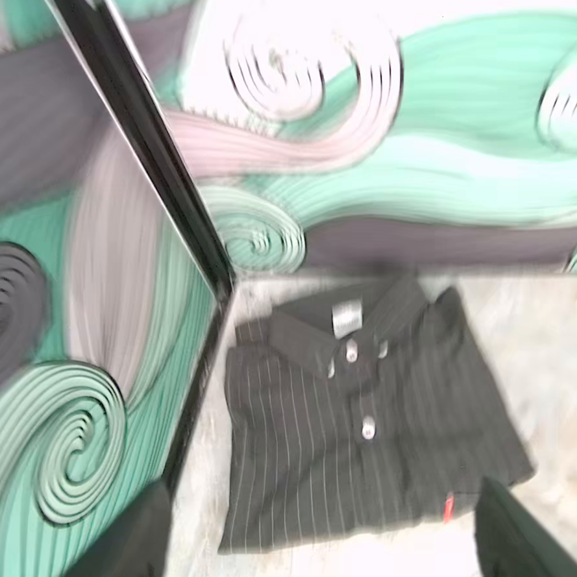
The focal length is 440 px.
Input: What's the minimum gripper opening that fits around the shirt?
Options: 25 cm | 12 cm | 6 cm | 54 cm
Output: 25 cm
Input: How far does the camera sit from the shirt?
Options: 66 cm | 41 cm
Output: 41 cm
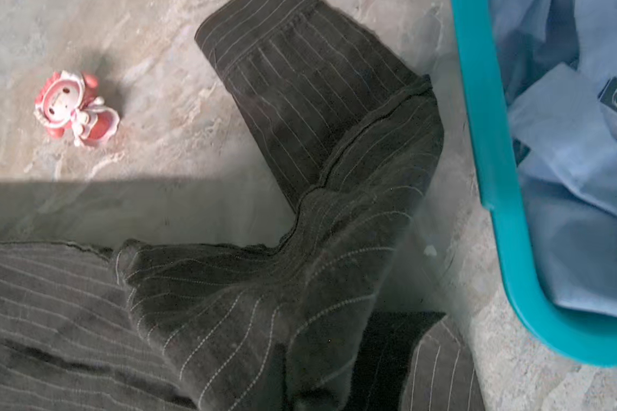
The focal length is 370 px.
Input: What's the minimum gripper opening that fits around the pink figurine?
Options: 5 cm | 3 cm
Output: 5 cm
Input: How far does the camera sit from the pink figurine?
Options: 29 cm | 15 cm
Output: 29 cm
